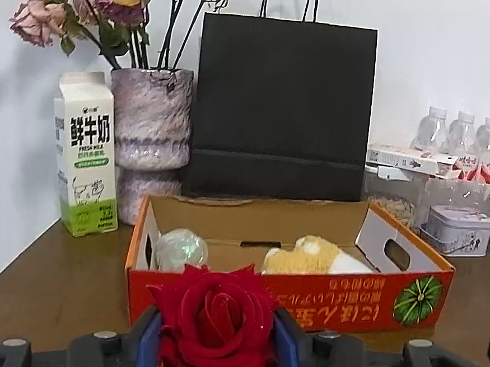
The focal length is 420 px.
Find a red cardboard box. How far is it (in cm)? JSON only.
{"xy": [405, 289], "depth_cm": 37.6}
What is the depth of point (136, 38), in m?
0.526
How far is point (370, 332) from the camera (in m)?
0.393
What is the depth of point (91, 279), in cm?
47.0
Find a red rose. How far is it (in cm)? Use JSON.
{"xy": [215, 352], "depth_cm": 12.7}
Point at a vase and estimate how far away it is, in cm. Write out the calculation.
Pixel: (153, 102)
Opposite edges: (152, 70), (152, 170)
Size in the image = 170 − 70 = 100 px
True size ≈ 14.3 cm
Depth = focal length × true size ÷ size in the image = 420 × 14.3 ÷ 100 = 60.1 cm
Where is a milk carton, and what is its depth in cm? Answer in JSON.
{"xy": [85, 104], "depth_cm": 53.4}
